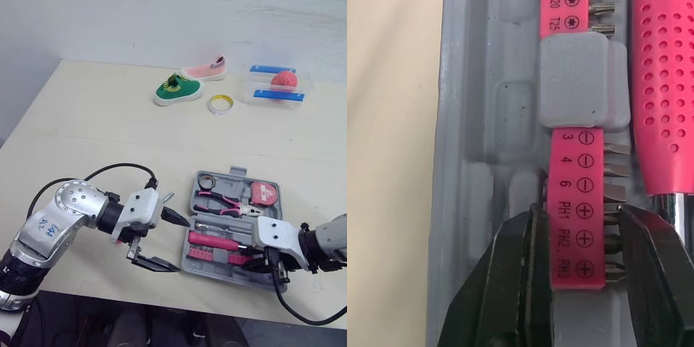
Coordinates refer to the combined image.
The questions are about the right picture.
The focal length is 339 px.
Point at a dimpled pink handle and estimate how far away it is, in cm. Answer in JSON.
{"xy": [666, 85], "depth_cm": 9.6}
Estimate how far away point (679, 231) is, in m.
0.094
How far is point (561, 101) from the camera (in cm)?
10.1
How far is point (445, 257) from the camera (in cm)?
10.0
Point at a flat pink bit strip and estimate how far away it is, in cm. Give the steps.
Pixel: (575, 180)
Edges: (575, 127), (576, 289)
Size in pixels = √((576 - 575)² + (289 - 127)²) = 162 px
True size ≈ 4.6 cm
Distance = focal length × true size / size in pixels = 339 × 4.6 / 162 = 9.6 cm
